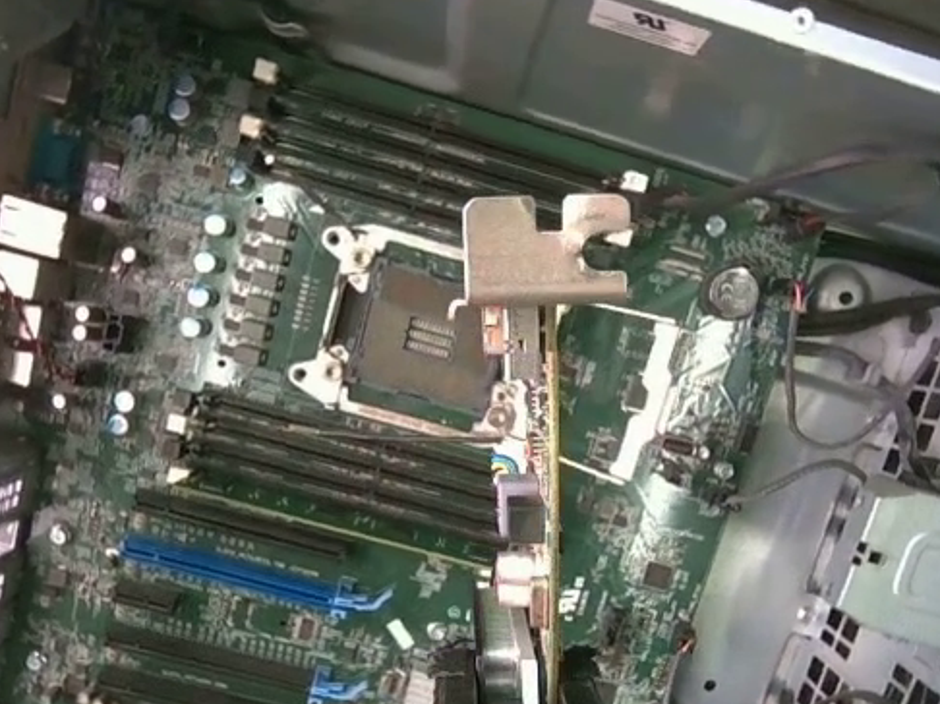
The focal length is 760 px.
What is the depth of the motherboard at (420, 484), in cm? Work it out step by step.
Physical size ≈ 29.8 cm
Opposite edges: (9, 359), (707, 572)
Size in pixels = √((707 − 9)² + (572 − 359)²) = 730 px
Depth = focal length × physical size ÷ size in pixels = 760 × 29.8 ÷ 730 = 31.0 cm
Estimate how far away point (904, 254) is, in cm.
32.6
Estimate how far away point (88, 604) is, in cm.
32.6
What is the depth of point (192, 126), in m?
0.29
